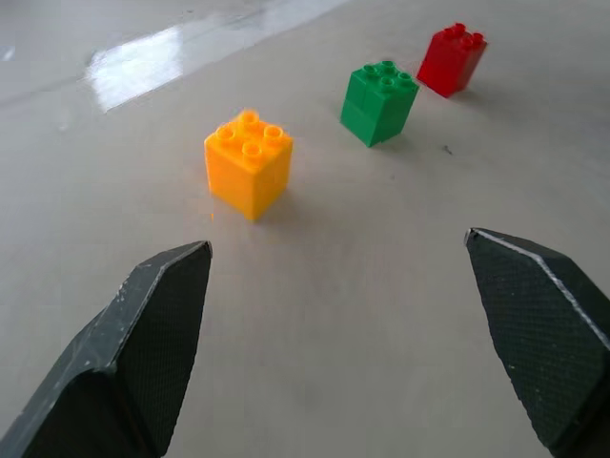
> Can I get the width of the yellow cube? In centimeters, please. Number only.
5
